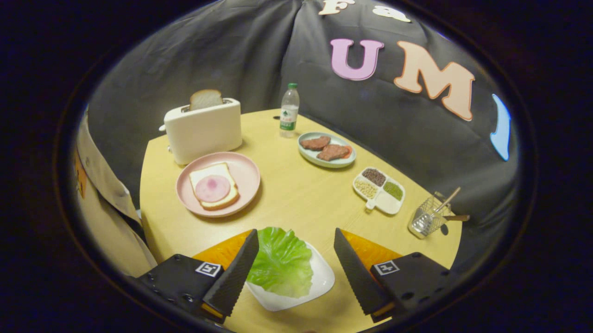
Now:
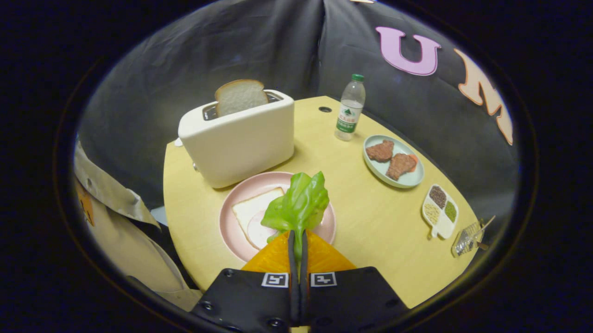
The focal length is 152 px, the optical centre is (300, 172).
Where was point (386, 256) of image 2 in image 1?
[314, 222]
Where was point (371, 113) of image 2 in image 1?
[320, 119]
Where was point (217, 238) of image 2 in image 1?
[175, 198]
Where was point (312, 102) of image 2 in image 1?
[269, 113]
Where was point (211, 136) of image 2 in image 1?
[184, 122]
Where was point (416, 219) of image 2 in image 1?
[348, 193]
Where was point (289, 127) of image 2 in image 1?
[237, 122]
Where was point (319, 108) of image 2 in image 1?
[274, 117]
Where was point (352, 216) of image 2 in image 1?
[280, 186]
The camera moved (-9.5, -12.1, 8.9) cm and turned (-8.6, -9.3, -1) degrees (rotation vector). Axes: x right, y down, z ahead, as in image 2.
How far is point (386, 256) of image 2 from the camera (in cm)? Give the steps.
Same point in image 1: (314, 222)
Lens distortion: too large to triangulate
Estimated depth: about 22.3 cm
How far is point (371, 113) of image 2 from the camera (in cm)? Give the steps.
Same point in image 1: (320, 119)
Lens distortion: too large to triangulate
Estimated depth: about 62.1 cm
